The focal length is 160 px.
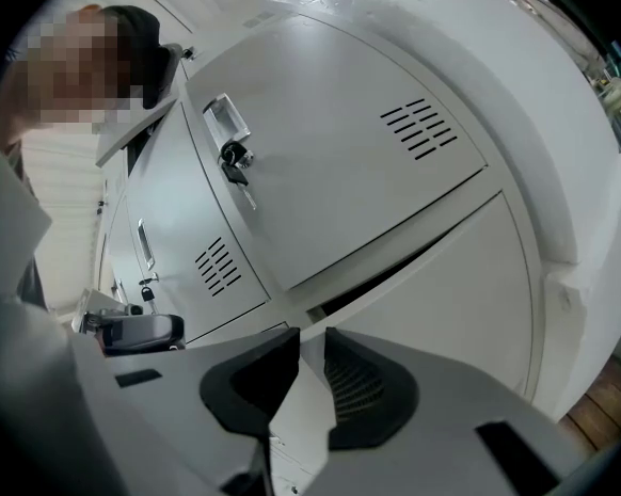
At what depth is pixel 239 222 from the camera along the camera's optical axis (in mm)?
184

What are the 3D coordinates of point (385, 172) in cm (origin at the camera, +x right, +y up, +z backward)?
(6.8, 6.9, -13.1)

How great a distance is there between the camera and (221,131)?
161mm

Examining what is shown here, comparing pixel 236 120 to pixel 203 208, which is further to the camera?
pixel 203 208

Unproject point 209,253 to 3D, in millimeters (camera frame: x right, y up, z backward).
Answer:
(-137, -7, -200)

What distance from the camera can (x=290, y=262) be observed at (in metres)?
0.152

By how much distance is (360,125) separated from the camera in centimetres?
13.2

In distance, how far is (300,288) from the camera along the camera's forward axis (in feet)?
0.561

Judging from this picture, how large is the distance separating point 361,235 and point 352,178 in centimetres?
5.2

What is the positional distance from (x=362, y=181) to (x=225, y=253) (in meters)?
0.178

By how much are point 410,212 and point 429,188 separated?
0.032 m

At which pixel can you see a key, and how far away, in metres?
(235,160), 0.134 metres

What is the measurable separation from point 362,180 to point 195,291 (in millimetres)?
269

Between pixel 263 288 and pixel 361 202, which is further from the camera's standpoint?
pixel 263 288

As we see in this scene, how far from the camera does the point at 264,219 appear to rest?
0.155m

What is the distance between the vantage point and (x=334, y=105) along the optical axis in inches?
5.32

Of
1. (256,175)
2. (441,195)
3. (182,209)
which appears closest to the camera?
(441,195)

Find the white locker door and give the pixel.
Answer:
(444,310)

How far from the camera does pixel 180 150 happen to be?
0.677 ft
